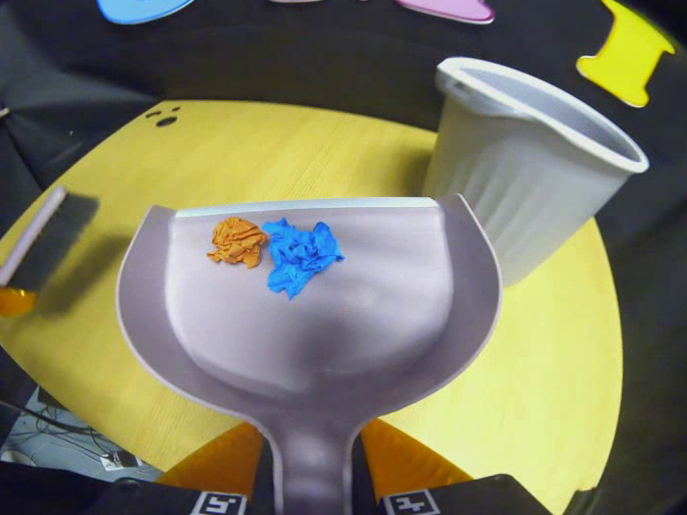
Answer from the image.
Camera-to-point at (x=426, y=230) range?
The picture puts the point at (x=426, y=230) at a depth of 18.3cm.
how far away is the dustpan at (x=309, y=310) from the camera in this shot
The picture puts the dustpan at (x=309, y=310) at a depth of 16.3cm.
What's the depth of the point at (x=541, y=375) in this frame?
The distance between the lens and the point at (x=541, y=375) is 22.5cm.
Looking from the camera, how much further away is the point at (x=240, y=396) than the point at (x=260, y=506)?
Along the optical axis, the point at (x=240, y=396) is offset behind the point at (x=260, y=506) by 6.9cm.
